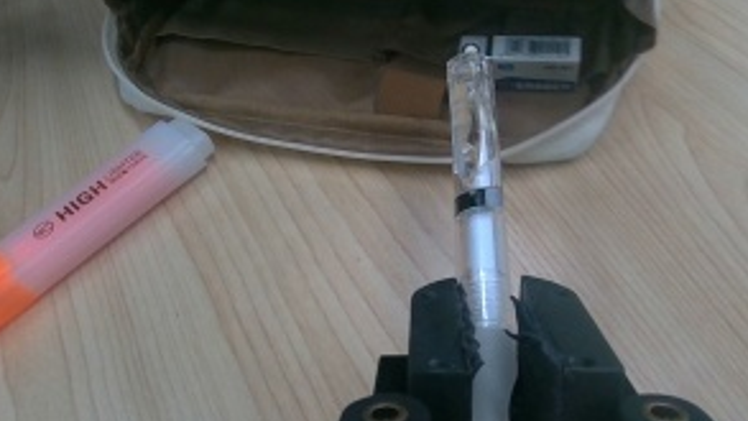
For the pen barrel seen at (85, 218) to end up at the pouch seen at (299, 70), does it shift right or left? Right.
Robot gripper fingers open to 0.9 cm: is the pen barrel seen at (85, 218) narrow enough to fit between them? No.
Does the pen barrel seen at (85, 218) need to move down or up in the image so that it reaches the pouch seen at (299, 70)? Up.
